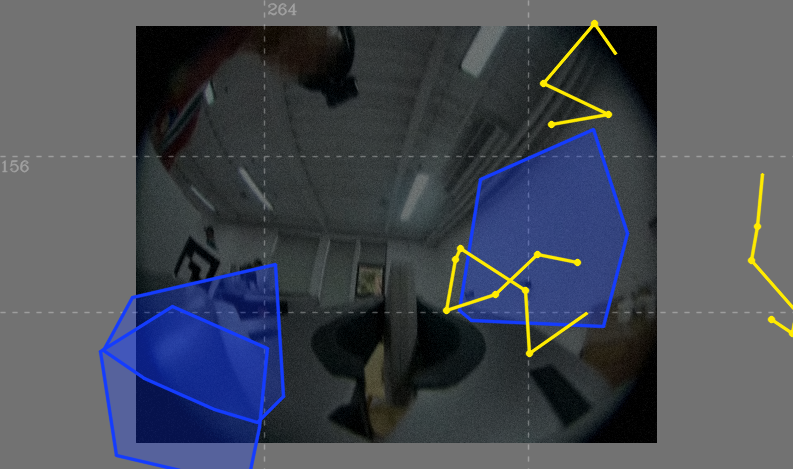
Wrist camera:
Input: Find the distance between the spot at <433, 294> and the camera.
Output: Around 3.45 m
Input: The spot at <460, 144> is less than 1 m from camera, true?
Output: No
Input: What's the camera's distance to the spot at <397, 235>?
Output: Around 3.82 m
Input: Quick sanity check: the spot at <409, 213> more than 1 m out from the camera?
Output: Yes
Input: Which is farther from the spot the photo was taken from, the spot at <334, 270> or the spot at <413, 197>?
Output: The spot at <334, 270>
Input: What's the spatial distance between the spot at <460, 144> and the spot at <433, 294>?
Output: Around 3.70 m
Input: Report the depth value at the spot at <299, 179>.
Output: Around 1.87 m
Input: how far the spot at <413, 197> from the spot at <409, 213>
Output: Around 0.47 m
